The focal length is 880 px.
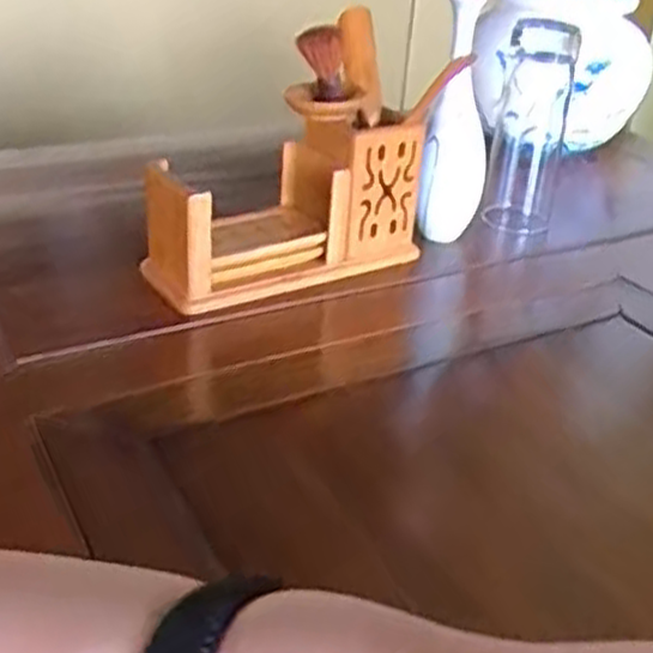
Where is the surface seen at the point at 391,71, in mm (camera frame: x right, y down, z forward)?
(132, -520, 1762)

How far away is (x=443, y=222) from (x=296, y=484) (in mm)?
247

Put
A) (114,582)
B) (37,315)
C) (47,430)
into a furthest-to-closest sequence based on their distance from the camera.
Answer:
(37,315)
(47,430)
(114,582)

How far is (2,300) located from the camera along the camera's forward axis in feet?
1.934

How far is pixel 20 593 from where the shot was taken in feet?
0.858

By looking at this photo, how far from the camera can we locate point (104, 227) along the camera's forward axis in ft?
2.558

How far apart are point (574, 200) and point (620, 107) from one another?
0.105 meters

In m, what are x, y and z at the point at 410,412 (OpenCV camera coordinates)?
(0.069, 0.070, 0.720)

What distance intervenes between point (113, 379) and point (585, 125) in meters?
0.552

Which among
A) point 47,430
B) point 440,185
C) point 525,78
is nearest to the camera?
point 47,430

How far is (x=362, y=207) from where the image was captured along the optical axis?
61.6 centimetres

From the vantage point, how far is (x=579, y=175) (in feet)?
2.890

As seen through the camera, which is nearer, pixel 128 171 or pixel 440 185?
pixel 440 185

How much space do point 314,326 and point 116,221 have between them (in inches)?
10.68

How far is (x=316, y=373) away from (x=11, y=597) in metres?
0.302

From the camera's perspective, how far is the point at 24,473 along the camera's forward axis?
494 mm

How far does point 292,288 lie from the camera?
2.028 ft

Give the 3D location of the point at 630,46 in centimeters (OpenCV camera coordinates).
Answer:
(30.1, -27.7, 85.2)

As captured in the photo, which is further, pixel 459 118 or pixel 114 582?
pixel 459 118

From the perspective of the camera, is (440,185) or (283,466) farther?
(440,185)

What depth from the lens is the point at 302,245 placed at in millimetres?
604

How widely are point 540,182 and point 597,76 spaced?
0.157 meters

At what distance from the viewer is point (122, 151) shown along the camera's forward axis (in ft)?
2.789
